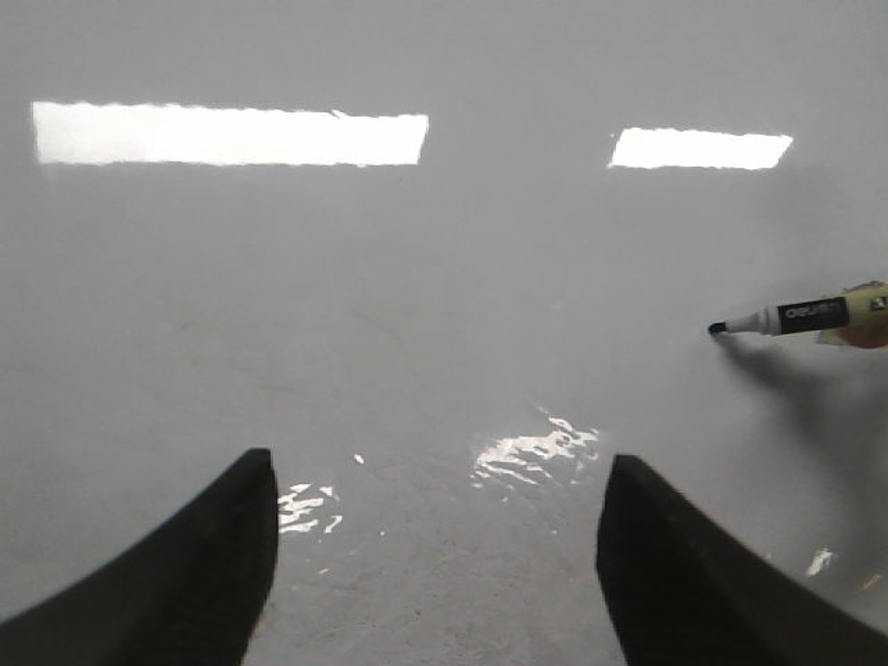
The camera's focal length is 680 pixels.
Operator: How far forward along the approach axis does the board at <415, 304> sit relative to the gripper's fingertips?
Robot: 142 mm
Operator: pointing line of jaws within 36 mm of the board at <415, 304>
Robot: Yes
